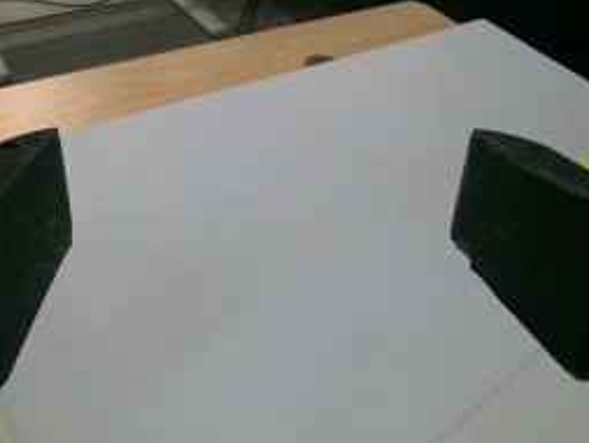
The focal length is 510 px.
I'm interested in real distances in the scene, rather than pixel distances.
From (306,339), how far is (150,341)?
8.6cm

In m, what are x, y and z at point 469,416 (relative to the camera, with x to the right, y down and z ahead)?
(0.091, 0.103, 0.284)

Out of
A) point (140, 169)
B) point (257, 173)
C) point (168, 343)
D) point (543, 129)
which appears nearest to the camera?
point (168, 343)

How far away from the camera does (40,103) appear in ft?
1.29

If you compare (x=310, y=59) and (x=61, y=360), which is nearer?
(x=61, y=360)

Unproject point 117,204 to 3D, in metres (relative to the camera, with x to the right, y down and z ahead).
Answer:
(-0.114, -0.011, 0.314)

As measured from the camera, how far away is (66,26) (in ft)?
5.50

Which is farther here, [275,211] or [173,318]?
[275,211]

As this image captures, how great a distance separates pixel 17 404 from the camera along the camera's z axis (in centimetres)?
21.9

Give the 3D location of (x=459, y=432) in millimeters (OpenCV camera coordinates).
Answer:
(84, 108, 276)

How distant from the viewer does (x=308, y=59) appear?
21.39 inches

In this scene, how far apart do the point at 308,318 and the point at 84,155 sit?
188 mm

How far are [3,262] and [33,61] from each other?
1.71 metres

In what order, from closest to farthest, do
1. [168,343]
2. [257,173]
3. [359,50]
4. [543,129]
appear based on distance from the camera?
[168,343] → [257,173] → [543,129] → [359,50]

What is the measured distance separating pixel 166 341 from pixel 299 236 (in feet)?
0.38

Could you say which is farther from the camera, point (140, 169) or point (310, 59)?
point (310, 59)

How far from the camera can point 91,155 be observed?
33.7cm

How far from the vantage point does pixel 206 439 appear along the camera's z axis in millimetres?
236

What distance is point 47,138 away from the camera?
0.09 metres

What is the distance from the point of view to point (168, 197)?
0.33m

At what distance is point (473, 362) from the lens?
308 mm

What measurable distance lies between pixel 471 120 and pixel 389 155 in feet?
0.39

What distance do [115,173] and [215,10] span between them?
182.4 cm
